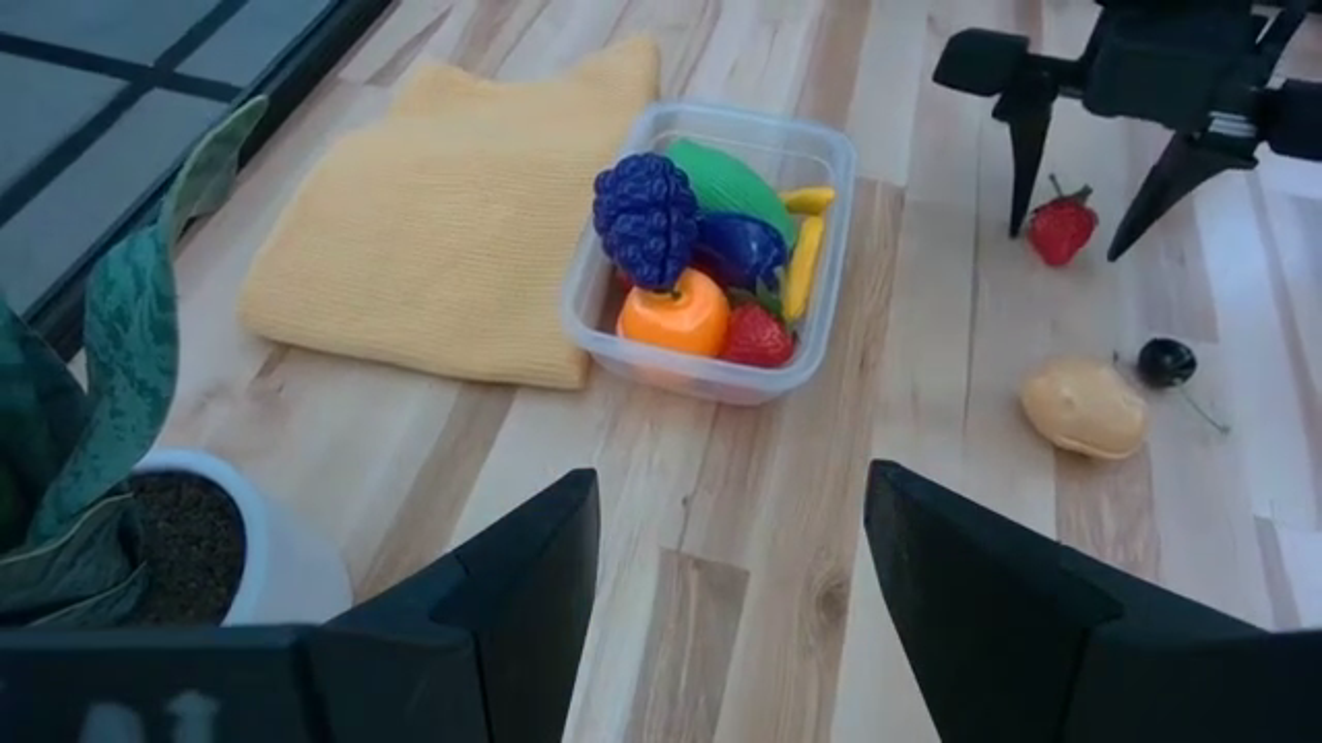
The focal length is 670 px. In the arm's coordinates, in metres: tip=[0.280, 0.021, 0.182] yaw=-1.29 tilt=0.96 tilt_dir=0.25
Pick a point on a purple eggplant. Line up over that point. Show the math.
Purple eggplant: pixel (740, 250)
Where the gripper would land: (671, 701)
Error right in the image ≈ 0.031 m
Error up in the image ≈ 0.188 m
Image right, in the arm's axes = (cos(yaw), sin(yaw)) = (cos(-1.29), sin(-1.29)) = (0.277, -0.961)
Image up, in the arm's axes = (-sin(yaw), cos(yaw)) = (0.961, 0.277)
Move = error right × image right + error up × image up = 0.031 × (0.277, -0.961) + 0.188 × (0.961, 0.277) = (0.189, 0.022) m
New position = tip + move = (0.280, 0.021) + (0.189, 0.022) = (0.469, 0.043) m
Distance to move = √(0.189² + 0.022²) = 0.190 m
Lined up to begin with (within 0.02 m)? 0.190 ≥ 0.02, so no
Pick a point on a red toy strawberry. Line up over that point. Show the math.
Red toy strawberry: pixel (1062, 225)
Where the gripper would land: (671, 701)
Error right in the image ≈ 0.218 m
Error up in the image ≈ 0.237 m
Image right, in the arm's axes = (cos(yaw), sin(yaw)) = (cos(-1.29), sin(-1.29)) = (0.277, -0.961)
Image up, in the arm's axes = (-sin(yaw), cos(yaw)) = (0.961, 0.277)
Move = error right × image right + error up × image up = 0.218 × (0.277, -0.961) + 0.237 × (0.961, 0.277) = (0.288, -0.144) m
New position = tip + move = (0.280, 0.021) + (0.288, -0.144) = (0.568, -0.123) m
Distance to move = √(0.288² + (-0.144)²) = 0.322 m
Lined up to begin with (within 0.02 m)? 0.322 ≥ 0.02, so no
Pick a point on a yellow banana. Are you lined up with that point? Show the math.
Yellow banana: pixel (800, 271)
Where the gripper would land: (671, 701)
Error right in the image ≈ 0.063 m
Error up in the image ≈ 0.189 m
Image right, in the arm's axes = (cos(yaw), sin(yaw)) = (cos(-1.29), sin(-1.29)) = (0.277, -0.961)
Image up, in the arm's axes = (-sin(yaw), cos(yaw)) = (0.961, 0.277)
Move = error right × image right + error up × image up = 0.063 × (0.277, -0.961) + 0.189 × (0.961, 0.277) = (0.199, -0.008) m
New position = tip + move = (0.280, 0.021) + (0.199, -0.008) = (0.479, 0.013) m
Distance to move = √(0.199² + (-0.008)²) = 0.199 m
Lined up (within 0.02 m)? 0.199 ≥ 0.02, so no
